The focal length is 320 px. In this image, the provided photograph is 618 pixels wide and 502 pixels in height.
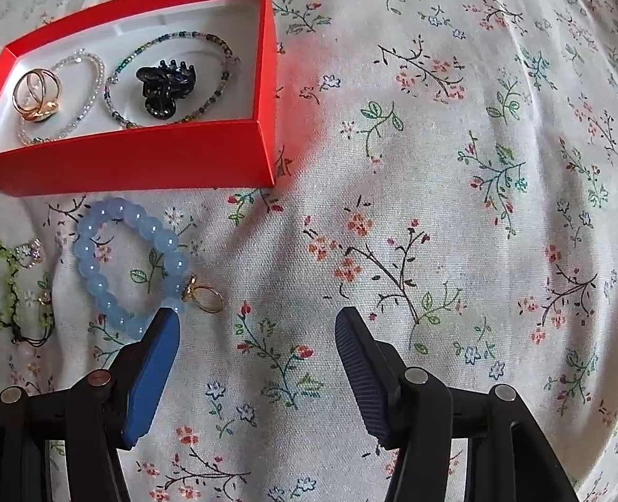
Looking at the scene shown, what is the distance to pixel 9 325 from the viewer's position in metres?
0.136

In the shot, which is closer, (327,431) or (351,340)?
(351,340)

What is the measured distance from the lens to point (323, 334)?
0.141 metres

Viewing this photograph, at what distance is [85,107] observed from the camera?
11.8 centimetres

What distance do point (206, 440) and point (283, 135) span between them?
15.6 cm

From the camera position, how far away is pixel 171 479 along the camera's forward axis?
4.96 inches

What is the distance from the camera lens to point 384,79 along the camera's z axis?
0.155 metres

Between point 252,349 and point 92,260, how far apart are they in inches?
3.83

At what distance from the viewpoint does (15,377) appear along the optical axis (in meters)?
0.131

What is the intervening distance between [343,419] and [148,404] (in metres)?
0.090

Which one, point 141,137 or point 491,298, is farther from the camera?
point 491,298

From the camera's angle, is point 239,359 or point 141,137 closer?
point 141,137

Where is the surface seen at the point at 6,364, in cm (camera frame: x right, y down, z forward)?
(-19.4, 8.1, 13.1)

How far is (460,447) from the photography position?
0.129 meters

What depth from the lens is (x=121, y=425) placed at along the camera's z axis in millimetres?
57

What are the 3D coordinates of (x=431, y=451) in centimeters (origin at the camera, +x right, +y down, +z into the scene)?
(2.7, 4.2, 5.5)

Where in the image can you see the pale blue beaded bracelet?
[127,266]

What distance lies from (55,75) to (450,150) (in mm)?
225
